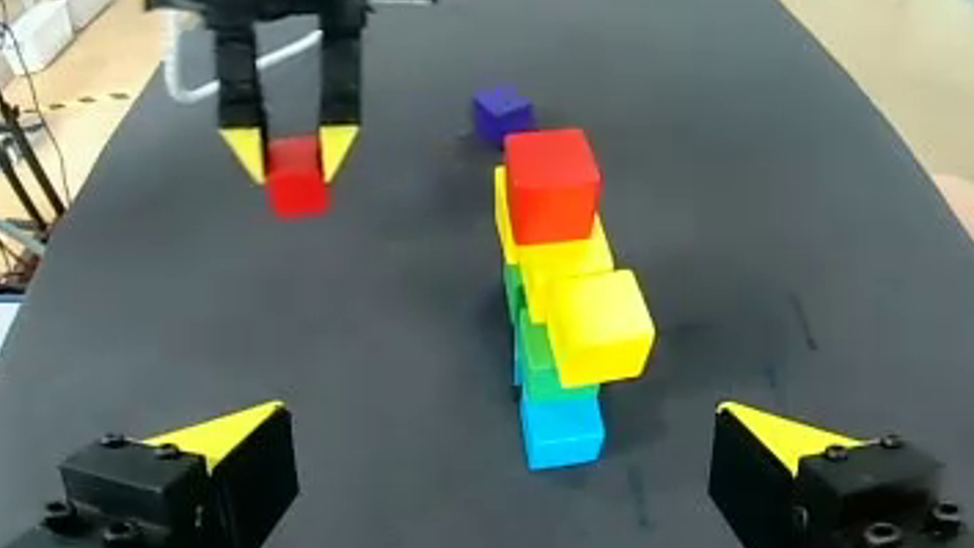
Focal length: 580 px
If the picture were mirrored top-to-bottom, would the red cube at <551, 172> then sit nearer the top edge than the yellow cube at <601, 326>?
No

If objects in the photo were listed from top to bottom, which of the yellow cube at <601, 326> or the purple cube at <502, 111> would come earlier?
The purple cube

